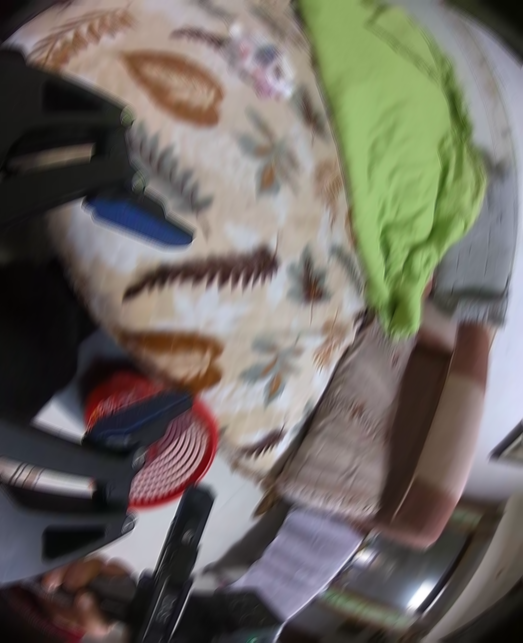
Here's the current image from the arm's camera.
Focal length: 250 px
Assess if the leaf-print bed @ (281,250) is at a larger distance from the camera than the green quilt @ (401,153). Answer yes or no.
No.
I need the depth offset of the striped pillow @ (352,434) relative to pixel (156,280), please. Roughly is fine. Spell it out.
Three hundred seven millimetres.
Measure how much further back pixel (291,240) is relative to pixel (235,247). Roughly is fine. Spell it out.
Eighty-five millimetres.
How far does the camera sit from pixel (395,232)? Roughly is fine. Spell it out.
Six hundred twelve millimetres.
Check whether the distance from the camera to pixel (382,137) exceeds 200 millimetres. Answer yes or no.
Yes.
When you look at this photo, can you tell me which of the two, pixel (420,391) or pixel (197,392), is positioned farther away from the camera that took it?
Pixel (420,391).
